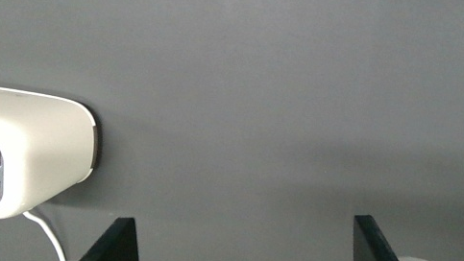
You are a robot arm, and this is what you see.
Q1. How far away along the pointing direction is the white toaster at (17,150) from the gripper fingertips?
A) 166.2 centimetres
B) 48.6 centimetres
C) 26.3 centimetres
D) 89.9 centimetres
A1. C

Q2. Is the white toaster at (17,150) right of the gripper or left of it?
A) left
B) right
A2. A

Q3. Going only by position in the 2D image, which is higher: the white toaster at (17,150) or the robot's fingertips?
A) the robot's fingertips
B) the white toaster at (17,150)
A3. B

